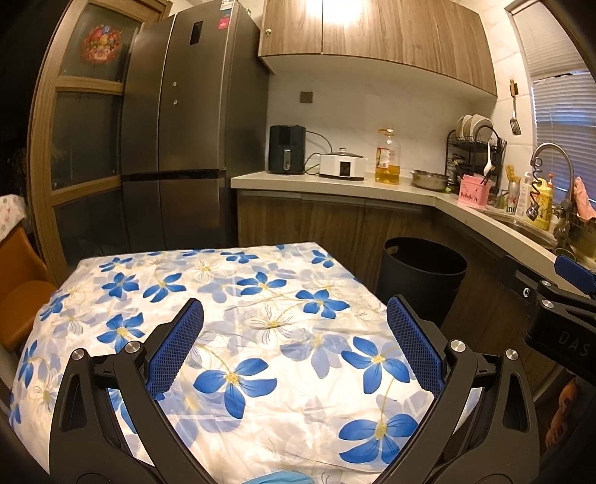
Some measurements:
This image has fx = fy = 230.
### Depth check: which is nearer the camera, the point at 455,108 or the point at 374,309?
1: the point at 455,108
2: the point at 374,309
2: the point at 374,309

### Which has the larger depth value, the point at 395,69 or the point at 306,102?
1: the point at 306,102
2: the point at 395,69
1: the point at 306,102

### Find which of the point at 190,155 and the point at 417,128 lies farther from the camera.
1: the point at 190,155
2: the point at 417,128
2: the point at 417,128

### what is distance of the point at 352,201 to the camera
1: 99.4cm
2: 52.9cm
1: 99.4cm

